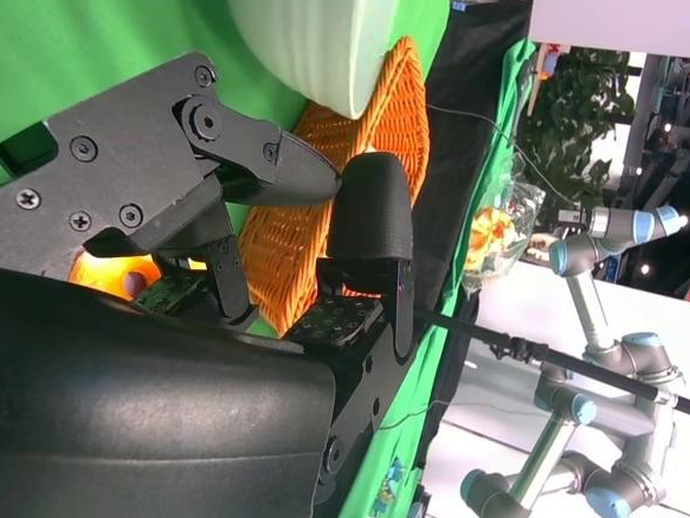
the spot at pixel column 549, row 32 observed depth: 260.0 centimetres.
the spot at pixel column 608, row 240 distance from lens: 117.5 centimetres.
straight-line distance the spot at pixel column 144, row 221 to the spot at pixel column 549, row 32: 305.9 centimetres.
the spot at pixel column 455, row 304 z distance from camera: 107.0 centimetres.
